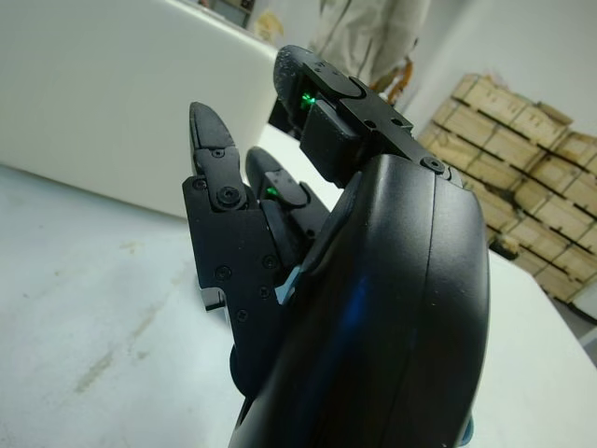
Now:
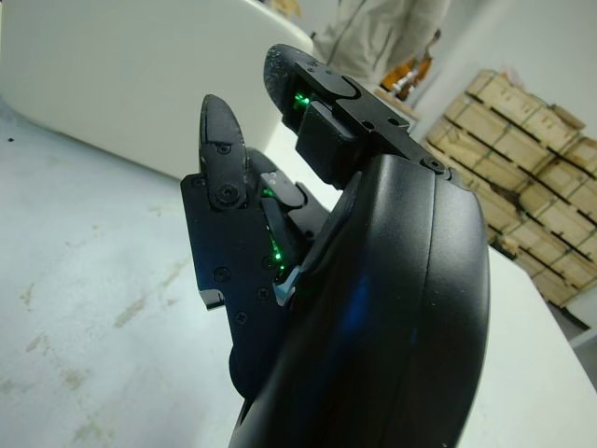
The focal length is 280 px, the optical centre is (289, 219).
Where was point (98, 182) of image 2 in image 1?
[70, 223]
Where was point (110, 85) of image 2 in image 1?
[78, 120]
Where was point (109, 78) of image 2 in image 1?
[76, 114]
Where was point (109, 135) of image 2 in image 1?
[81, 172]
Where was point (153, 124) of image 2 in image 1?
[127, 157]
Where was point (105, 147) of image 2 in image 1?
[78, 184]
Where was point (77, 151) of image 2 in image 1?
[49, 191]
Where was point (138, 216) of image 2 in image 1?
[114, 256]
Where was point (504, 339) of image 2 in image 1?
[516, 353]
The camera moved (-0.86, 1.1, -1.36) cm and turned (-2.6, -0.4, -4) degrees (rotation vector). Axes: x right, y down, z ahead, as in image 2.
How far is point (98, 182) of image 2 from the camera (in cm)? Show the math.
Match in image 1: (70, 223)
Lens distortion: small
Corrected for the turn = (70, 223) rotated by (2.6, 0.4, 4) degrees = (73, 195)
Disparity in x = 73 - 98 = -25 px
Pixels from centre = 73 - 289 = -216 px
Depth = (focal length * move right - pixels from centre * move ahead) / disparity = (280 * (-0.86) - (-216) * (-1.36)) / (-25) = (-240.8 - 293.76) / (-25) = -534.56 / (-25) = 21.4 cm
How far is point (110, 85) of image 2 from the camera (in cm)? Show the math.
Match in image 1: (78, 120)
Lens distortion: small
Corrected for the turn = (78, 120) rotated by (2.6, 0.4, 4) degrees = (85, 91)
Disparity in x = 85 - 110 = -25 px
Pixels from centre = 85 - 289 = -204 px
Depth = (focal length * move right - pixels from centre * move ahead) / disparity = (280 * (-0.86) - (-204) * (-1.36)) / (-25) = (-240.8 - 277.44) / (-25) = -518.24 / (-25) = 20.7 cm
